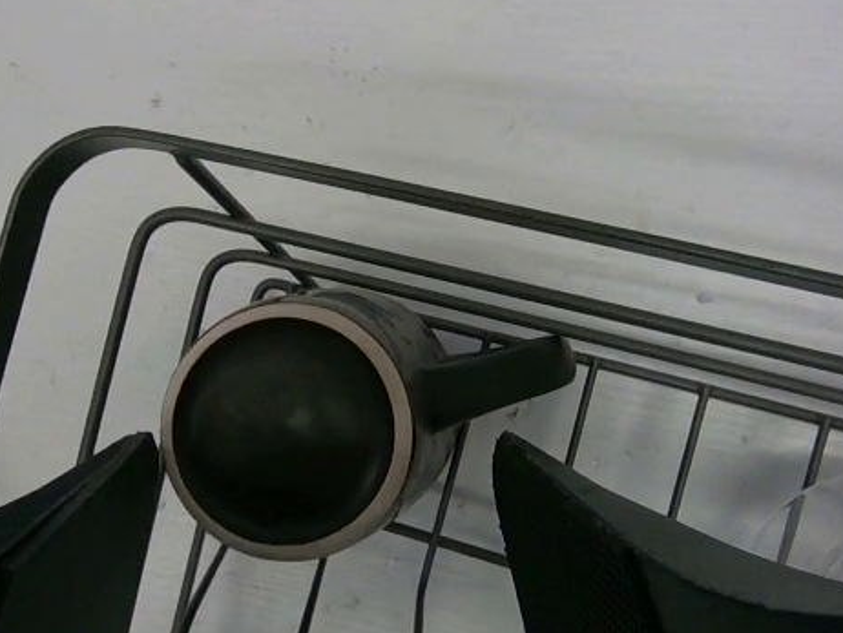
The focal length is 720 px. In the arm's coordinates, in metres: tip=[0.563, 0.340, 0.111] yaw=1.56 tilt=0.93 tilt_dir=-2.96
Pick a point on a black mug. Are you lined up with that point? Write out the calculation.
Black mug: pixel (291, 422)
Spot straight below the gripper: (319, 427)
Offset right in the picture ≈ -0.002 m
Offset up in the picture ≈ 0.002 m
Picture right, in the arm's axes = (cos(yaw), sin(yaw)) = (cos(1.56), sin(1.56)) = (0.011, 1.000)
Picture up, in the arm's axes = (-sin(yaw), cos(yaw)) = (-1.000, 0.011)
Move = offset right × picture right + offset up × picture up = -0.002 × (0.011, 1.000) + 0.002 × (-1.000, 0.011) = (-0.002, -0.002) m
Goal = tip + move = (0.563, 0.340) + (-0.002, -0.002) = (0.561, 0.338) m
Length of the move = √((-0.002)² + (-0.002)²) = 0.003 m
Lined up (within 0.02 m)? 0.003 < 0.02, so yes
